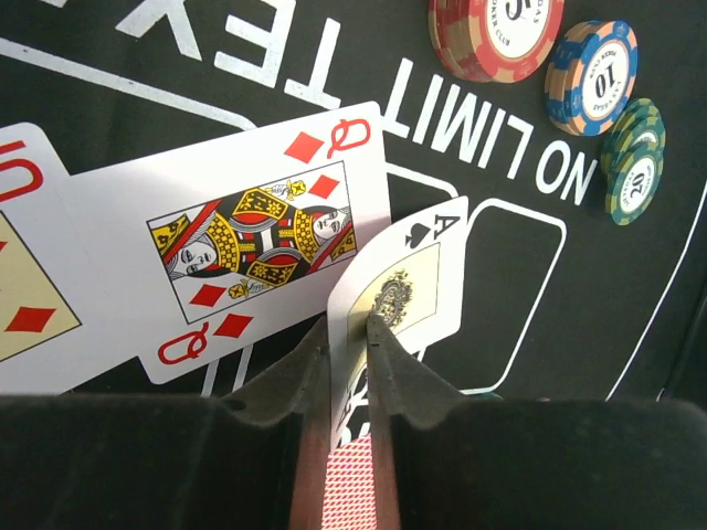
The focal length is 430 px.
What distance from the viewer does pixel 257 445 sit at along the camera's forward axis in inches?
1.79

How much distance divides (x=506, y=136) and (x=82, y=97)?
13.7 centimetres

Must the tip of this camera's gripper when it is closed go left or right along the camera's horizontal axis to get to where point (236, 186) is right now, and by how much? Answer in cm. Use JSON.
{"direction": "left", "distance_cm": 3.0}

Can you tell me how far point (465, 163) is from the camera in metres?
0.158

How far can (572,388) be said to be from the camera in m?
0.281

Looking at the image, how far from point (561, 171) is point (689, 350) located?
0.283 meters

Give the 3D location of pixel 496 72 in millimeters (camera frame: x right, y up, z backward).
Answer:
(43, 59, -129)

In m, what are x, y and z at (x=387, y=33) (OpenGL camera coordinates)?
(0.009, 0.068, -0.123)

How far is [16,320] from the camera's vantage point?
0.332ft

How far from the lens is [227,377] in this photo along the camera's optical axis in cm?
13.8

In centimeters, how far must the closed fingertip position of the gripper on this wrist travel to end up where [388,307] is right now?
1.7

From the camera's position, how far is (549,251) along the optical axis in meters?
0.207

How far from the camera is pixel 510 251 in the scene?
191 millimetres

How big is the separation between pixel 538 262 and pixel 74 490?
8.16 inches

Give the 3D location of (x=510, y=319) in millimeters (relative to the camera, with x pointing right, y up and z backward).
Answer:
(77, -25, -212)

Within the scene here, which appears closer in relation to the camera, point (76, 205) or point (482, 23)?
point (76, 205)

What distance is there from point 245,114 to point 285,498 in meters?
0.090

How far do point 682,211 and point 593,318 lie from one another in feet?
0.300

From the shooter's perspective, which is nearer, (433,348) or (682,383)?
(433,348)

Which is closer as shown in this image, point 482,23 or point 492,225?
point 482,23

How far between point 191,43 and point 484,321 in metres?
0.161

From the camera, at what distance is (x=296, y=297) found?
0.141 meters

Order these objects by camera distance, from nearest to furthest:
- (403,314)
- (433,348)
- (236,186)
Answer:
(236,186) < (403,314) < (433,348)

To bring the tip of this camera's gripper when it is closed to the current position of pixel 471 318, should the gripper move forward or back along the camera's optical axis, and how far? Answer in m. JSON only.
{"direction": "forward", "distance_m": 0.045}

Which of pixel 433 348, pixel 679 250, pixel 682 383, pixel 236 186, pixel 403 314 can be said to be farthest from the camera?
pixel 682 383

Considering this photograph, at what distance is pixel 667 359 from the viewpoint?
36.2cm

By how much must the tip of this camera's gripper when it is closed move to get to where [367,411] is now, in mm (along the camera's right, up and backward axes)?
(7, -39, -31)
